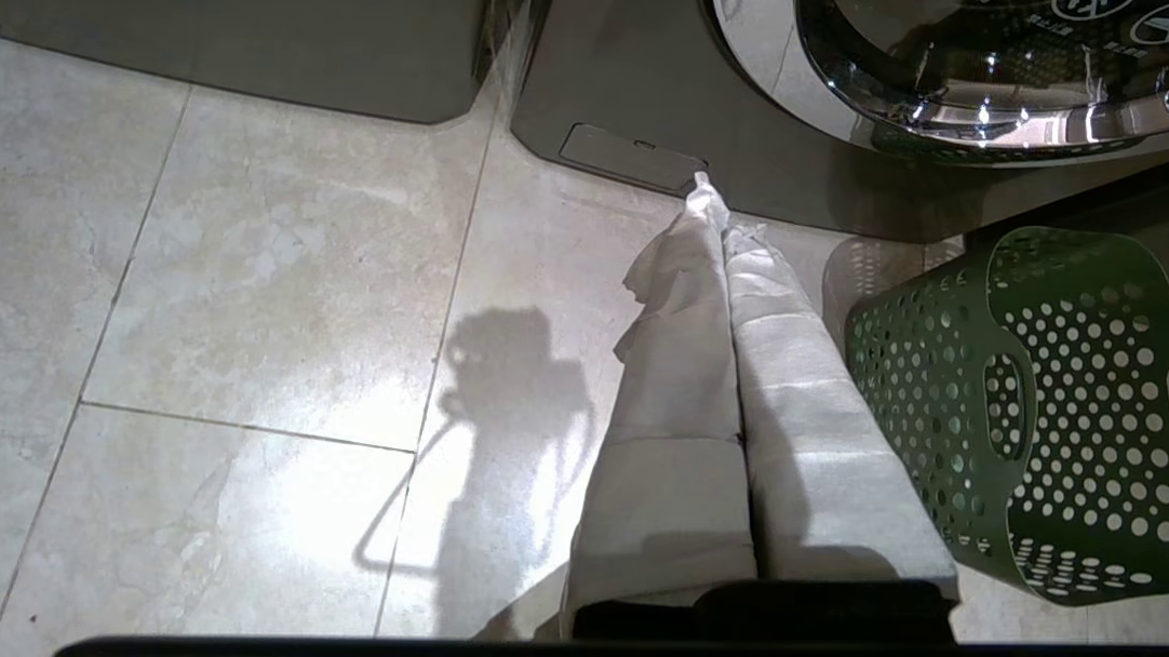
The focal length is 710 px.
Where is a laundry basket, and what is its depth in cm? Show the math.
Location: (1013, 352)
Edge pixels: (980, 250), (1162, 592)
Apparent size = √((1162 − 980)² + (592 − 250)²) = 387 px
True size ≈ 40.5 cm
Distance = focal length × true size ÷ apparent size = 710 × 40.5 ÷ 387 = 74.3 cm
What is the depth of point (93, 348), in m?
0.743
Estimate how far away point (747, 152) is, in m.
0.809
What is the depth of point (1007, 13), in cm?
53.3
